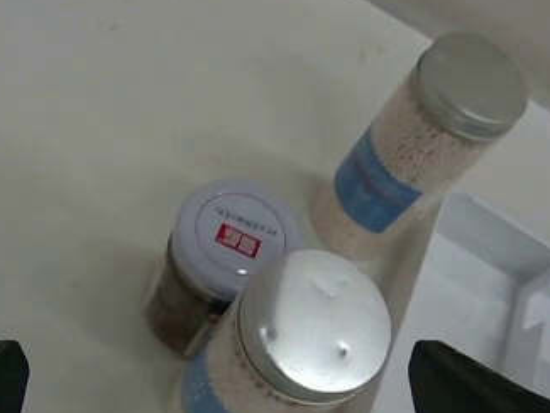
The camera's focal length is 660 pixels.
| distance between the grey-lidded shaker @ (280, 363) and the white-lidded dark jar @ (215, 261) | 9 cm |
| sensor-to-grey-lidded shaker @ (280, 363) distance | 22 cm |
| depth reading for the white-lidded dark jar @ (215, 261) | 30 cm |
| depth of the point at (65, 137) | 42 cm |
